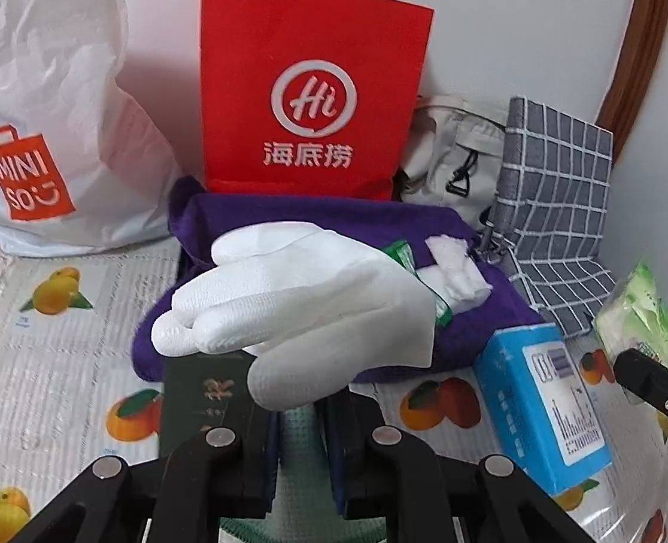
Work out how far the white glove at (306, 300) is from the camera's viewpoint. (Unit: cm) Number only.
10.2
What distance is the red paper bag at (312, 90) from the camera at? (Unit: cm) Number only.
33.5
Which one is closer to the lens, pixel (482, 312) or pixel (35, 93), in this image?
pixel (35, 93)
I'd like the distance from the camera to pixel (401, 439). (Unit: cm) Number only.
7.9
